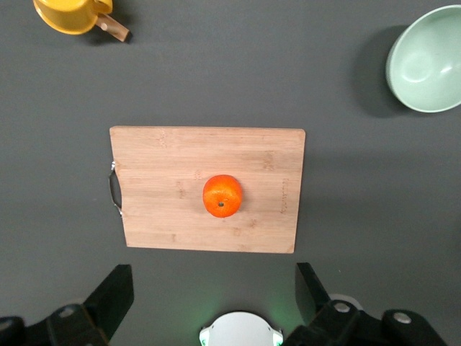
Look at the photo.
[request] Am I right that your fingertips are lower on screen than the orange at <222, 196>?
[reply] Yes.
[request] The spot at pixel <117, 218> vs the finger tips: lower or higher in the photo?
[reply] In the photo, the spot at pixel <117, 218> appears higher than the finger tips.
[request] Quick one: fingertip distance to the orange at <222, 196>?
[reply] 282 mm, roughly.
